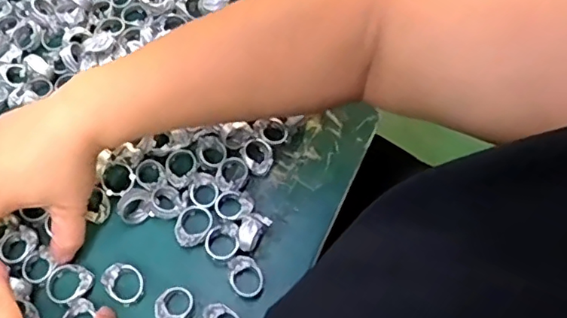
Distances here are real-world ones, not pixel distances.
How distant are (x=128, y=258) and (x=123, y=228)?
2.3cm

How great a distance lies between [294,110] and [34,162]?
16.9 cm

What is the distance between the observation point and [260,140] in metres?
0.416

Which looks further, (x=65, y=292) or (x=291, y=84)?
(x=65, y=292)

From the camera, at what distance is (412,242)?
0.809ft

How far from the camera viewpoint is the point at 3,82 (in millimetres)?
421

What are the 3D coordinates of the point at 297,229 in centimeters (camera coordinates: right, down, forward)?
(0.8, 5.0, 40.1)

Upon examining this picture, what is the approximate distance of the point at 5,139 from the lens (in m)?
0.335

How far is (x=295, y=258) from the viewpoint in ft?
1.284

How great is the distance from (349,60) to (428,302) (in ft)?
0.487

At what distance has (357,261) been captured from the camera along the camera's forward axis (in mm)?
263

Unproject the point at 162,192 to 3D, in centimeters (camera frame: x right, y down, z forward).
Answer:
(-9.2, 2.5, 40.0)

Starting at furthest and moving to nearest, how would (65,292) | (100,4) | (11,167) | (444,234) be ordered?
(100,4)
(65,292)
(11,167)
(444,234)

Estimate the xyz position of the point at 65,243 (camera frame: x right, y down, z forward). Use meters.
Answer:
(-0.150, 0.059, 0.358)

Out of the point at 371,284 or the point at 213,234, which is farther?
the point at 213,234

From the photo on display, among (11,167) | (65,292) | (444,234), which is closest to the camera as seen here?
(444,234)

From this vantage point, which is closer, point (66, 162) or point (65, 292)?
point (66, 162)

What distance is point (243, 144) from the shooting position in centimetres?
41.9

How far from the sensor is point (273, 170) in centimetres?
42.0

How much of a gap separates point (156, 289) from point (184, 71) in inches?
6.15

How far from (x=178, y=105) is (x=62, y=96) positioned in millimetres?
77

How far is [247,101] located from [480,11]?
0.447ft

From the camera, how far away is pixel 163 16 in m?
0.461
